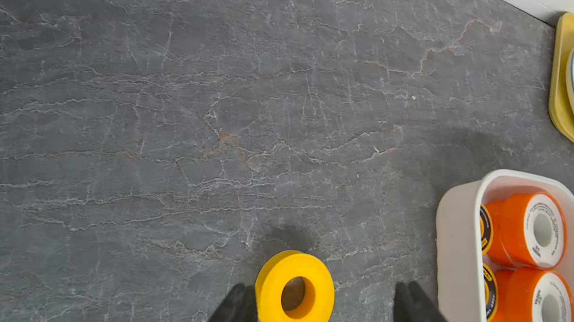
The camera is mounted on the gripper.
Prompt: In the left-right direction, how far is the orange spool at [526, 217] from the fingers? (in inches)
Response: right by 8.0 in

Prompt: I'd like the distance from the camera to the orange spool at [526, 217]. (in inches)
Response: 12.7 in

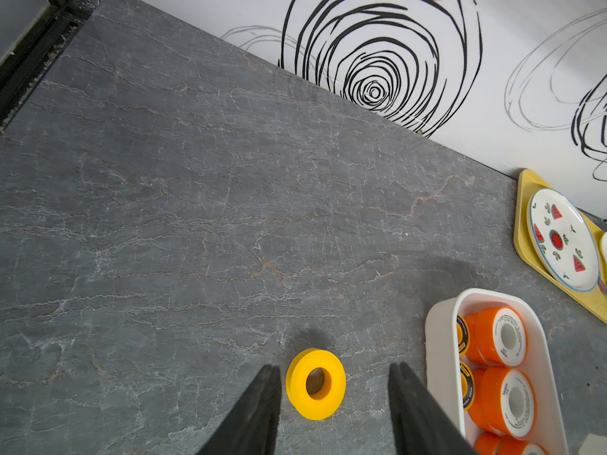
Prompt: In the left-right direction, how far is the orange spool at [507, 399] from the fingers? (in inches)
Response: right by 8.2 in

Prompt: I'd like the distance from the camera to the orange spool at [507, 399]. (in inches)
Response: 12.0 in

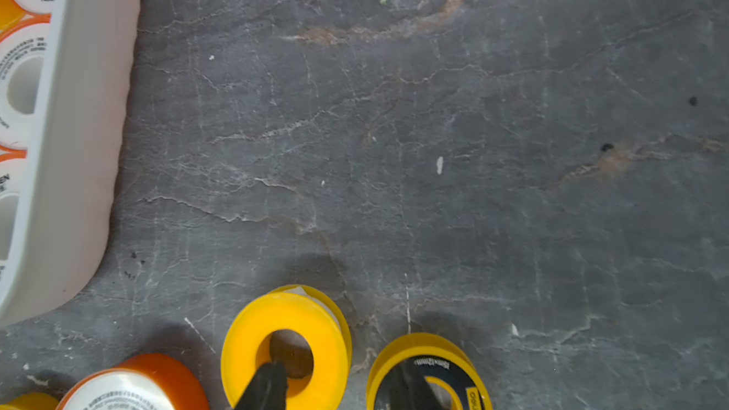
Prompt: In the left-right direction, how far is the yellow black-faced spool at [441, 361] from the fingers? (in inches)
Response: right by 1.8 in

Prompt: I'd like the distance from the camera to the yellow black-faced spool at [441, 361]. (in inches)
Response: 6.5 in

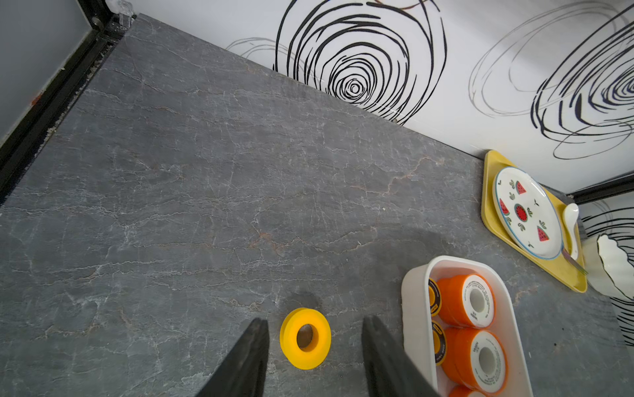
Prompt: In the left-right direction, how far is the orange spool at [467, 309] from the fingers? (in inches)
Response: right by 8.7 in

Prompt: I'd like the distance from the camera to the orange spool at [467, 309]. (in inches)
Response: 12.6 in

